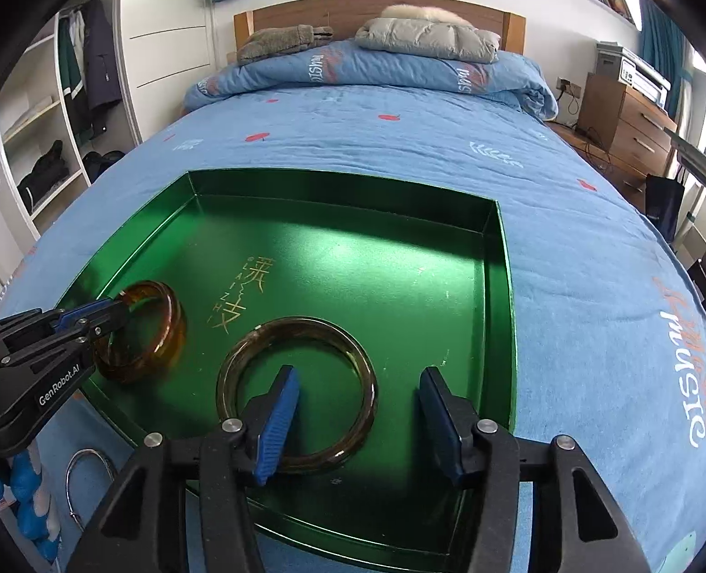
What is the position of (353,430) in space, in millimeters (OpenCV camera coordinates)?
(0, 58, 103)

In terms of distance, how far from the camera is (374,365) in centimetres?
13.5

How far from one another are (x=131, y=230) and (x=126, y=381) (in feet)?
0.486

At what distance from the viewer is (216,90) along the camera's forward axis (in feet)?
2.860

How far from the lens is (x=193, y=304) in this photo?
0.163 metres

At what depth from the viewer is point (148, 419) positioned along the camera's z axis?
0.361ft

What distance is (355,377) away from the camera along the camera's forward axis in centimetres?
13.0

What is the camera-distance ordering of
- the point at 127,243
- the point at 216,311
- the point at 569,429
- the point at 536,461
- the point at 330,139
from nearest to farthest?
the point at 536,461 < the point at 569,429 < the point at 216,311 < the point at 127,243 < the point at 330,139

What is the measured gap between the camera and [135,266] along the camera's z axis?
0.195 m

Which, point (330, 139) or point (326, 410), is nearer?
point (326, 410)

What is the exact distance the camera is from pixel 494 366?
0.117 meters

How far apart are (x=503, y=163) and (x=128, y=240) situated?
0.472 meters

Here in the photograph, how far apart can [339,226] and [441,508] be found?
19.2 cm

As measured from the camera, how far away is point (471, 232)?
0.202 metres

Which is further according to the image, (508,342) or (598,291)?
(598,291)

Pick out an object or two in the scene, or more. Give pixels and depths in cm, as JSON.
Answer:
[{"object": "green tray", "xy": [498, 280], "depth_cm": 14.4}]

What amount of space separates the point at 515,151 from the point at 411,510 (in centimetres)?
53.5

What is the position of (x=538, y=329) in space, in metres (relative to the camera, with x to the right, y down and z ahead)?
(0.117, 0.026, 0.147)
